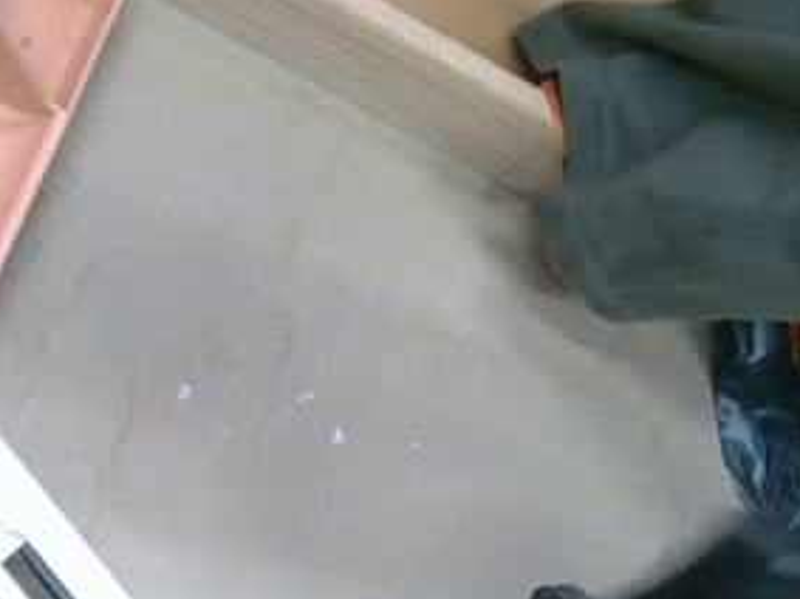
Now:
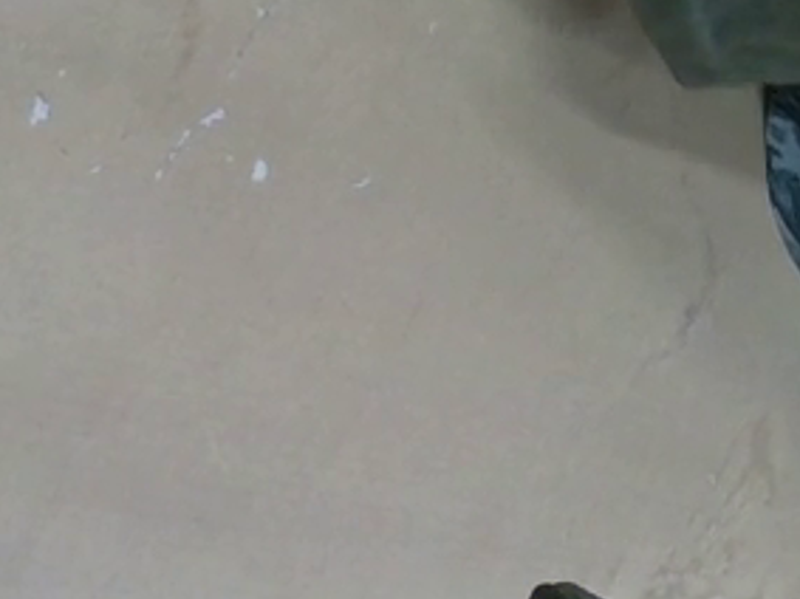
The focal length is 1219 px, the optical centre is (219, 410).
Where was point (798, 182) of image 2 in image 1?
[744, 447]
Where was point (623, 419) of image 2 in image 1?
out of view
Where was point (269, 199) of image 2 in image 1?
[346, 456]
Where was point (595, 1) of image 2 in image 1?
[579, 313]
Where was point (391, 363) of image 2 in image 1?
[437, 581]
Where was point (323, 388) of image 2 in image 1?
out of view
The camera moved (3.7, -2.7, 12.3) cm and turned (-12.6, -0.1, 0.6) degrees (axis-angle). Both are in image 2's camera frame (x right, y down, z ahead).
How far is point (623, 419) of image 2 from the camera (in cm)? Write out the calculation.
In image 1: out of view, so can't triangulate
Estimated depth: about 44.5 cm
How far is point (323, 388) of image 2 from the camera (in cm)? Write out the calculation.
In image 1: out of view, so can't triangulate
Estimated depth: about 38.9 cm
